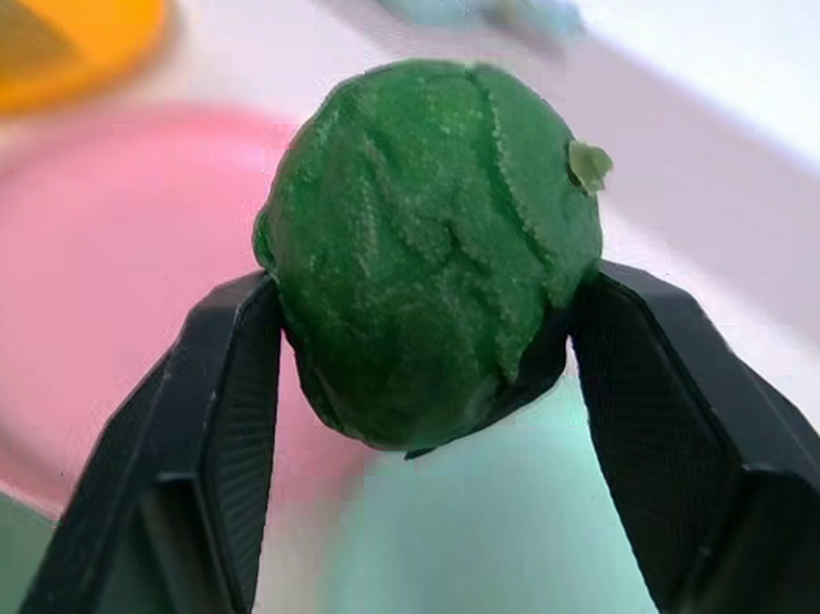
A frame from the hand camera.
Operator: Is the green ball near (428, 252)'s width bigger than 2.9 cm?
Robot: Yes
Operator: Camera distance of the green ball near (428, 252)?
Robot: 7.7 cm
